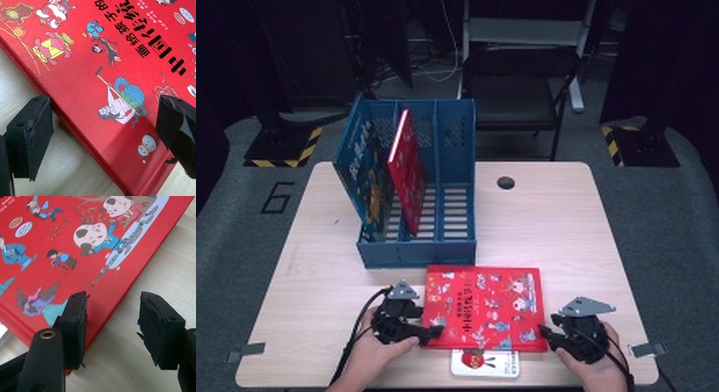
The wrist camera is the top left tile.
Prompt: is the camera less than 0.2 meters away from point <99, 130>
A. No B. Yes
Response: B.

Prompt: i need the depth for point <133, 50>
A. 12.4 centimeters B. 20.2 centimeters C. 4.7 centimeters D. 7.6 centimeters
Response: A.

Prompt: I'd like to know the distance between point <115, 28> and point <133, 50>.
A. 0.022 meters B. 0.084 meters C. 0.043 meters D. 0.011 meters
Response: A.

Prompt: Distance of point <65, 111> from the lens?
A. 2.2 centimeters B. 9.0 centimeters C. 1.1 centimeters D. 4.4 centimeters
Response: B.

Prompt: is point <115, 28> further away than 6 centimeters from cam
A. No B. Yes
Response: B.

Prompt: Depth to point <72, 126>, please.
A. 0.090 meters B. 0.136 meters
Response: A.

